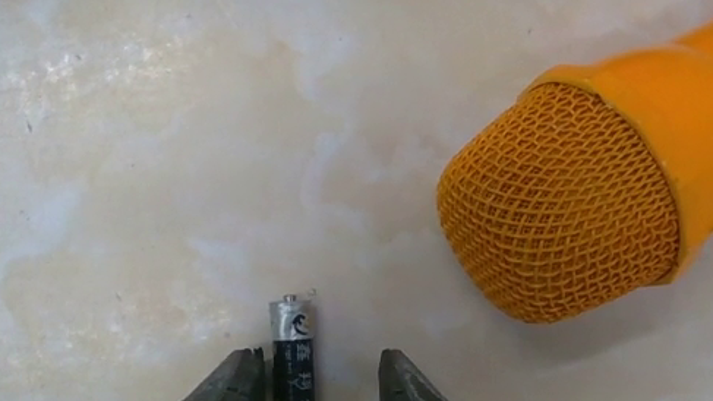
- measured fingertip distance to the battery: 7 millimetres.
